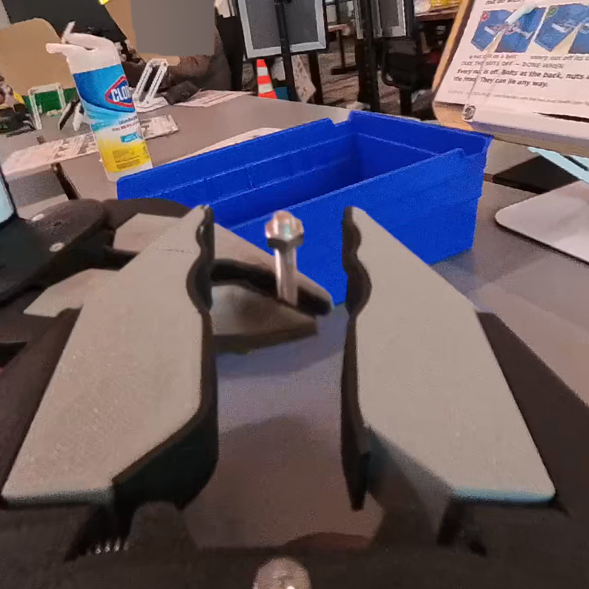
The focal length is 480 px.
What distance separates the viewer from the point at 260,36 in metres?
1.358

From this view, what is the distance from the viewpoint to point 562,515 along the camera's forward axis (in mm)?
64

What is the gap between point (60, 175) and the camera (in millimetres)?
977

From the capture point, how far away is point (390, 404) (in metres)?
0.077

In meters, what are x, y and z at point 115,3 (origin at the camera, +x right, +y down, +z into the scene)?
(-0.682, -1.114, 1.728)

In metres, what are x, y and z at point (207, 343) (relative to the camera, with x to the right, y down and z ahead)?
(-0.016, 0.008, 0.087)

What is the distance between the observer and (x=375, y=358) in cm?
8.5

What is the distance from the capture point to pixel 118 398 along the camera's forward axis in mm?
76

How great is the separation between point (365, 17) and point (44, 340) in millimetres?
1232

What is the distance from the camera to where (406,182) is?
0.364 meters

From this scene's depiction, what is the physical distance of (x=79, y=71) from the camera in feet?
2.397

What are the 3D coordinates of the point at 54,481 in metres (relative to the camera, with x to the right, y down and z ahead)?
(-0.032, 0.024, 0.065)

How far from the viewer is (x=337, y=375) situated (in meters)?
0.332
